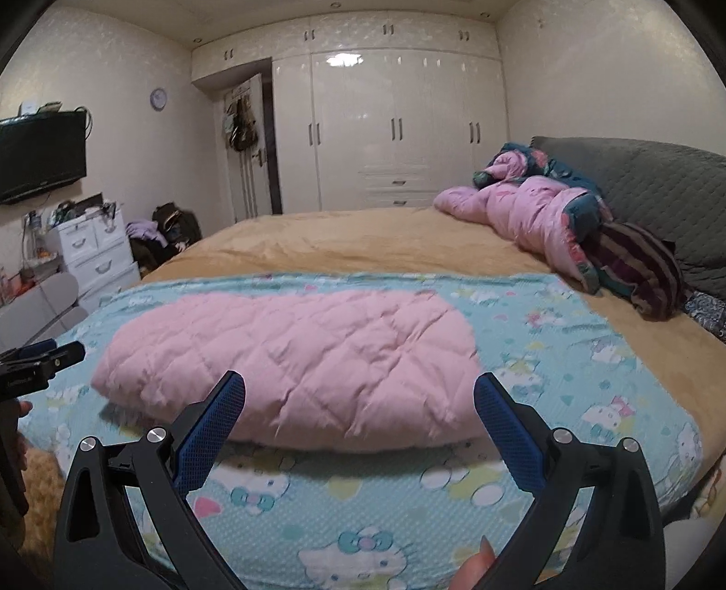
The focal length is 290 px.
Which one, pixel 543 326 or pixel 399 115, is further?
pixel 399 115

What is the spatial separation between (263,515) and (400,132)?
9.554ft

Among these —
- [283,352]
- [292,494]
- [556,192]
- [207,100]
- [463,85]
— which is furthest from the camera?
[207,100]

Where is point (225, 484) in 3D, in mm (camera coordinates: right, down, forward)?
(-154, 213, 239)

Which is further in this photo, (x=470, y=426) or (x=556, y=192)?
(x=556, y=192)

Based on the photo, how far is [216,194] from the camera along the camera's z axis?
3081 mm

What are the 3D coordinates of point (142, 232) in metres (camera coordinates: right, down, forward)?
(-1.534, -0.441, 1.495)

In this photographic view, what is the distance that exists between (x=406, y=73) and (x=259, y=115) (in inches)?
63.51

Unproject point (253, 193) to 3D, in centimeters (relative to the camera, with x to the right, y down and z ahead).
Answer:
(-130.6, -120.7, 304.8)

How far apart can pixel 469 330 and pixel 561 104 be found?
236.1 cm

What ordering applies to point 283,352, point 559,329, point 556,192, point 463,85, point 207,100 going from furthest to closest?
point 207,100 > point 463,85 > point 556,192 > point 559,329 > point 283,352

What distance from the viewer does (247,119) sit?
2.541 metres

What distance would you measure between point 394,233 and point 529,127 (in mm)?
2049

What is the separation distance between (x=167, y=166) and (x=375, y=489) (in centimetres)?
304.8

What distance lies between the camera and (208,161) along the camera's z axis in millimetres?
2811

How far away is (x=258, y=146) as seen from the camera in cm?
267.2

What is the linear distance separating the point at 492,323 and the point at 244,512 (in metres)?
0.518

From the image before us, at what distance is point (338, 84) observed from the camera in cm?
222.2

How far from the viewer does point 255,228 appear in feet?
5.002

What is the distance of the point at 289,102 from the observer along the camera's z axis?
7.528 feet

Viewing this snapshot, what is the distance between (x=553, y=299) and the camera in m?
0.591

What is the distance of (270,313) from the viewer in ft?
1.321

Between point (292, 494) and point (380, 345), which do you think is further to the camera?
point (380, 345)
